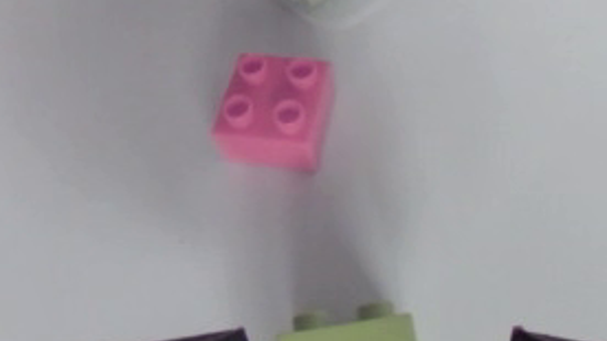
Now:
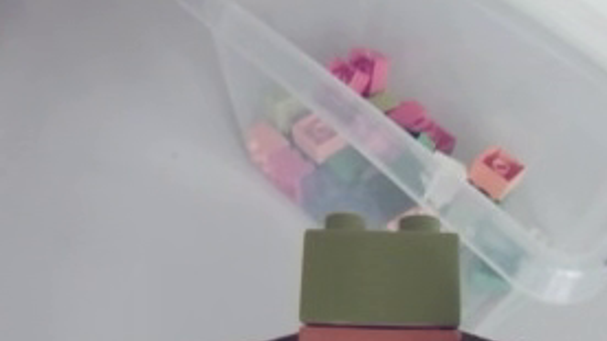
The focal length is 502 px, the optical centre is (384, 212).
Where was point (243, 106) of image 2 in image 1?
out of view
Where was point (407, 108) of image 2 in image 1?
out of view
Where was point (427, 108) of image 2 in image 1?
out of view
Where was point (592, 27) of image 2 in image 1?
out of view
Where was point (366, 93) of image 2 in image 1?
out of view
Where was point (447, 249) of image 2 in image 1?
moved
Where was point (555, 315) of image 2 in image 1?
out of view
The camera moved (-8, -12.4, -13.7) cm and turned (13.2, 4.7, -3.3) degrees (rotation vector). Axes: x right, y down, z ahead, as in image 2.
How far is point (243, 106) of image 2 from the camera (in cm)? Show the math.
In image 1: out of view, so can't triangulate
Depth by eye ≈ 32.7 cm
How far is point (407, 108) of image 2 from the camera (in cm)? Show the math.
In image 1: out of view, so can't triangulate
Depth by eye ≈ 40.8 cm
